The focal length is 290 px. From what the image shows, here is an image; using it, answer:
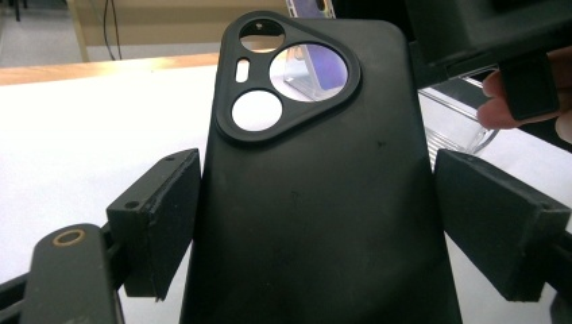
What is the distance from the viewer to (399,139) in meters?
0.091

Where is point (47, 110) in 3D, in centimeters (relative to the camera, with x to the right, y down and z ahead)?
(-23.1, -5.1, 28.2)

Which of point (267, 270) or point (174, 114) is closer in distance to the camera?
point (267, 270)

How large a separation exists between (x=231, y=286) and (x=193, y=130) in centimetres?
24.1

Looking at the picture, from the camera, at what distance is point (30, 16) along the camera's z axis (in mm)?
1779

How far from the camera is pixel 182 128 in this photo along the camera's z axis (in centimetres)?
29.1

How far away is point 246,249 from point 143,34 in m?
1.422

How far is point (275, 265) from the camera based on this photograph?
2.93 inches

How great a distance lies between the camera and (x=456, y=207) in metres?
0.080

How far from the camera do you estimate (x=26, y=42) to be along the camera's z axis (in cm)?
156.2

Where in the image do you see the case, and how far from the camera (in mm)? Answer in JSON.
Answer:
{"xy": [317, 203], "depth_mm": 81}

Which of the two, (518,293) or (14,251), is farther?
(14,251)

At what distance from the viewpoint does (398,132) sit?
92 millimetres

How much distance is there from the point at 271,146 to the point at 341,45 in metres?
0.047

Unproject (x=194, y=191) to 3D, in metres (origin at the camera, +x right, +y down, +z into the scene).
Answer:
(-0.026, 0.008, 0.083)

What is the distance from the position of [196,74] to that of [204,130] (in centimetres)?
13.5

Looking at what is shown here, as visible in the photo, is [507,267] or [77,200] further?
[77,200]

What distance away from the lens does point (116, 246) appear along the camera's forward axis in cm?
6.2
